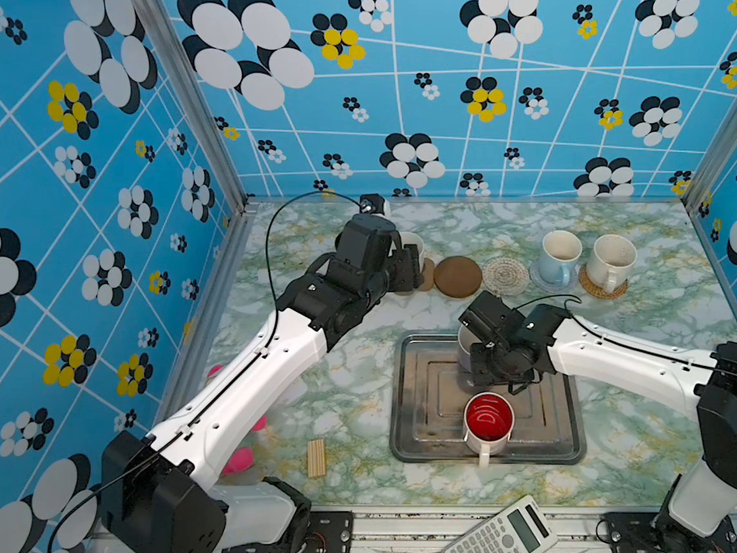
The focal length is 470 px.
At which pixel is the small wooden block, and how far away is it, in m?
(316, 449), 0.828 m
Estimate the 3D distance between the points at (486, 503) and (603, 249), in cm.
55.0
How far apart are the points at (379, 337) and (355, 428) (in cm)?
18.6
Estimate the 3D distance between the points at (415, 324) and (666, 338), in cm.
52.5
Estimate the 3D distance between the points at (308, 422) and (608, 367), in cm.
57.9
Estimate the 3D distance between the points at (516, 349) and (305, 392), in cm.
48.7
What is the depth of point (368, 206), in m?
0.662
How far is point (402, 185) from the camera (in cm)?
124.0
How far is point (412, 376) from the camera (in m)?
0.930
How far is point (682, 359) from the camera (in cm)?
49.4
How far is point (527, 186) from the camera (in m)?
1.259
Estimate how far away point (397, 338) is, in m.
0.980
